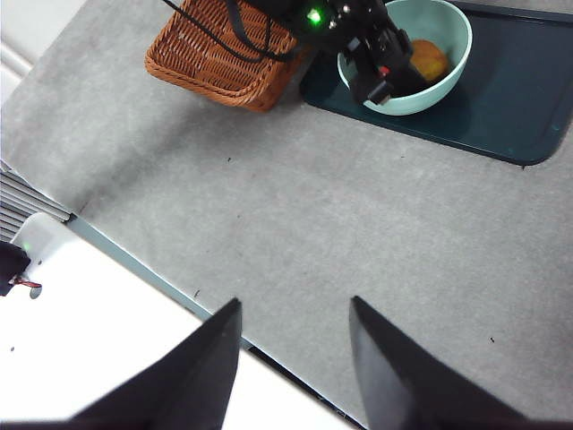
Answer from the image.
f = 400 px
### my fingertips and the bowl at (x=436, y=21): how far apart?
36.9 cm

### Looking at this photo, what's the depth of the brown fruit?
37.3 cm

### Is the gripper currently to the right of the brown fruit, so that it must move left?
no

